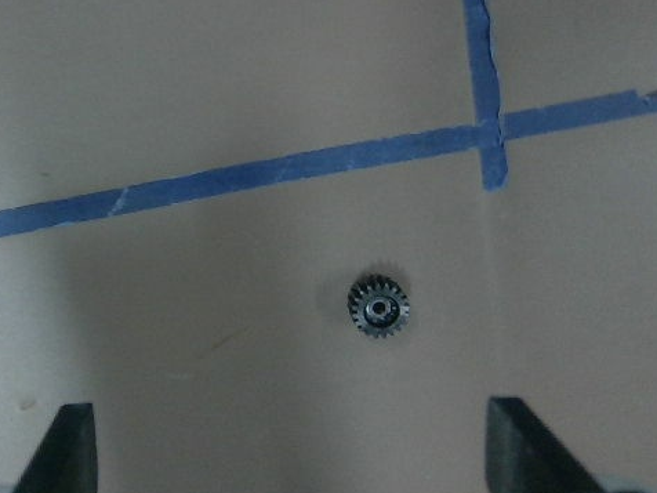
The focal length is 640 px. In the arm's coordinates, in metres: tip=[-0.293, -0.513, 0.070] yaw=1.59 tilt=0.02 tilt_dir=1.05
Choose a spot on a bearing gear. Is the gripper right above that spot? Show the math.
Bearing gear: pixel (378, 305)
Where the gripper would land: (267, 307)
Offset right in the image ~ 0.042 m
Offset up in the image ~ 0.001 m
Image right, in the arm's axes = (cos(yaw), sin(yaw)) = (cos(1.59), sin(1.59)) = (-0.019, 1.000)
Image up, in the arm's axes = (-sin(yaw), cos(yaw)) = (-1.000, -0.019)
Move = offset right * image right + offset up * image up = 0.042 * (-0.019, 1.000) + 0.001 * (-1.000, -0.019) = (-0.002, 0.042) m
New position = tip + move = (-0.293, -0.513) + (-0.002, 0.042) = (-0.295, -0.471) m
Length of the move = sqrt((-0.002)**2 + 0.042**2) = 0.042 m
Lined up (within 0.02 m)? 0.042 >= 0.02, so no
